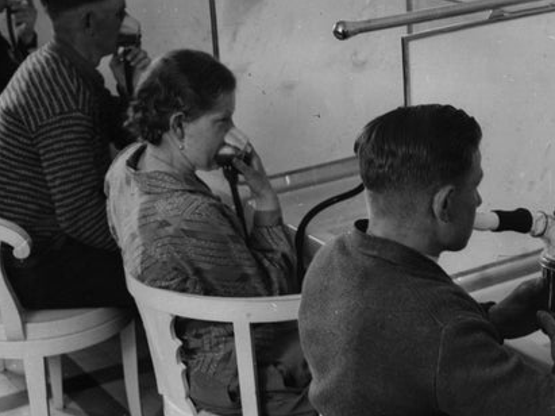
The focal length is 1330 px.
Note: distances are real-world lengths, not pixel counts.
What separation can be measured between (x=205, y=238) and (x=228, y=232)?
0.15ft

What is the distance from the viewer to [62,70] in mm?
3038

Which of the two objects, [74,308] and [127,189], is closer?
[127,189]

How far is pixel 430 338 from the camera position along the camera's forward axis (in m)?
1.76

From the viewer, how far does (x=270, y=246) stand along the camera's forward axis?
2.63 m

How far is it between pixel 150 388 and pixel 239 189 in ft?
2.70

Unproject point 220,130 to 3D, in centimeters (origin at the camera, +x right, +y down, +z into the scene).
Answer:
(-11, -15, 257)

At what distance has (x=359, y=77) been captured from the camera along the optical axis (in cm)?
305

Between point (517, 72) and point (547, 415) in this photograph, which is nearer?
point (547, 415)

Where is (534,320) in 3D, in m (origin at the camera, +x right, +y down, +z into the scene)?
(0.41, 0.18, 2.10)

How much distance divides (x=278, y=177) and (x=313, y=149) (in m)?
0.12

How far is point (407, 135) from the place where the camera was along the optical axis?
183cm

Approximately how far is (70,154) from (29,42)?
1.37 m

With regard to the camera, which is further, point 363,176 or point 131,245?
point 131,245

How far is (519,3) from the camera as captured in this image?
2.44 meters

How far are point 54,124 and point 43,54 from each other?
7.0 inches

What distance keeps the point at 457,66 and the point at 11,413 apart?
167 centimetres

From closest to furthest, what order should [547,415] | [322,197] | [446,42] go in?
[547,415] → [446,42] → [322,197]

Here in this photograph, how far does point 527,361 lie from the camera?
1.96 meters

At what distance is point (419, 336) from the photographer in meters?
1.77

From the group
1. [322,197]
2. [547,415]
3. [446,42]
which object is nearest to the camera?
[547,415]

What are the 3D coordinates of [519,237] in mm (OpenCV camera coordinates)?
(452, 54, 2480)

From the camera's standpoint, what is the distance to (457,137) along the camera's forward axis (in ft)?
6.02
